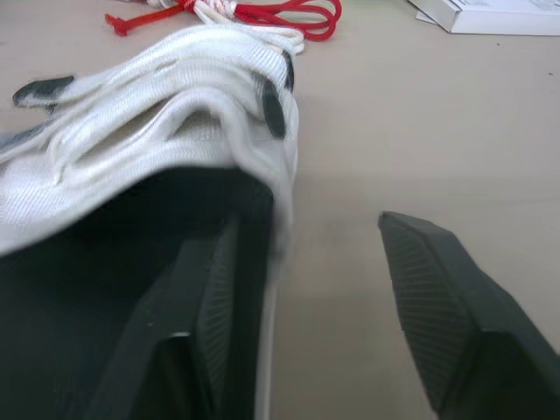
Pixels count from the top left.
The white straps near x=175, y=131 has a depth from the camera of 3 in.
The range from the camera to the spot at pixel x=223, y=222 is 3 in.
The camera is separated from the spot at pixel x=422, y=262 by 3 in.
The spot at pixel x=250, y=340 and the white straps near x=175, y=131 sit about 2 in from each other.
